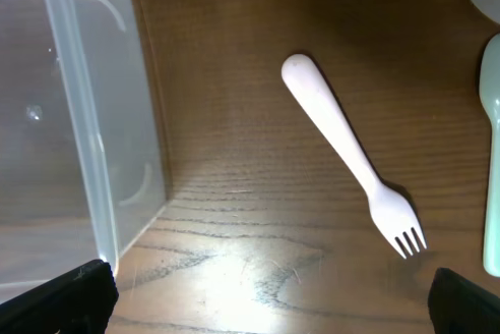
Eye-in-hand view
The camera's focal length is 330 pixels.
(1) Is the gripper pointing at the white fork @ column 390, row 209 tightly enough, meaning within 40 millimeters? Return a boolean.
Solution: false
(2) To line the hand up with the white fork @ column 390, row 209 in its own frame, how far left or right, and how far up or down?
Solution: Shift 82 millimeters right and 44 millimeters down.
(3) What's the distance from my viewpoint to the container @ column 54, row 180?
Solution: The depth is 241 millimeters.
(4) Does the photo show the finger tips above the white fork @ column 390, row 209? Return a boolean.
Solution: False.
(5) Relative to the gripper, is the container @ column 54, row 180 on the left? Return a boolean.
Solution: true
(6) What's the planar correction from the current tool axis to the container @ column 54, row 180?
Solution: Go 158 millimeters left and 36 millimeters down.
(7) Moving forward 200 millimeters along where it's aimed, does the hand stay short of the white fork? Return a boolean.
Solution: false
